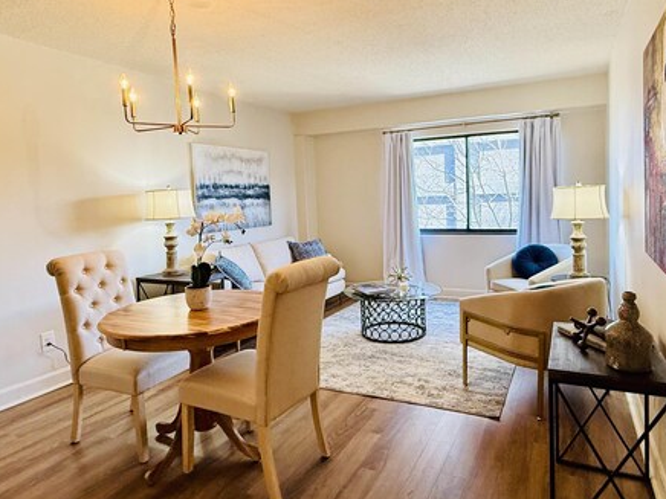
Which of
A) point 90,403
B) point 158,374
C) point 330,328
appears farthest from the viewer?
point 330,328

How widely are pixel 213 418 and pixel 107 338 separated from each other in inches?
31.8

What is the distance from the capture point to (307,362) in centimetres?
223

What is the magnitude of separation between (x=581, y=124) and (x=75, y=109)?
15.6 feet

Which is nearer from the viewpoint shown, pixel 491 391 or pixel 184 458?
pixel 184 458

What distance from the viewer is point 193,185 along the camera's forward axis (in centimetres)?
455

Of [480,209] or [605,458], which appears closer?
[605,458]

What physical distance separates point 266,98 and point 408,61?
74.8 inches

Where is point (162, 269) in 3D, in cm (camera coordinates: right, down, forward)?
(-153, 17, 425)

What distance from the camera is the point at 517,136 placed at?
16.4 feet

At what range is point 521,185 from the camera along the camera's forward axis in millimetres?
4845

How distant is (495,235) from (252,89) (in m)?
3.19

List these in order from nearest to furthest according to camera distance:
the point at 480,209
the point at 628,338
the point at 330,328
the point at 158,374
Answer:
the point at 628,338 < the point at 158,374 < the point at 330,328 < the point at 480,209

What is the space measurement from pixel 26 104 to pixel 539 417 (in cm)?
392

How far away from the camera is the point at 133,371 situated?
7.81 feet

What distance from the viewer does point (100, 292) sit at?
109 inches

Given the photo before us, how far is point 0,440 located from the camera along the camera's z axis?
2.75m

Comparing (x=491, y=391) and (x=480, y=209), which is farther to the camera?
(x=480, y=209)

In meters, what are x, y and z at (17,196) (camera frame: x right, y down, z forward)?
(-2.15, -0.38, 3.24)

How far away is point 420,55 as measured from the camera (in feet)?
11.7

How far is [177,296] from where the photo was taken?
2812 millimetres

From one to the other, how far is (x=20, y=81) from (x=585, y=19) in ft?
12.7

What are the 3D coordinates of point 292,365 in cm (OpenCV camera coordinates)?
(-18, 52, 212)
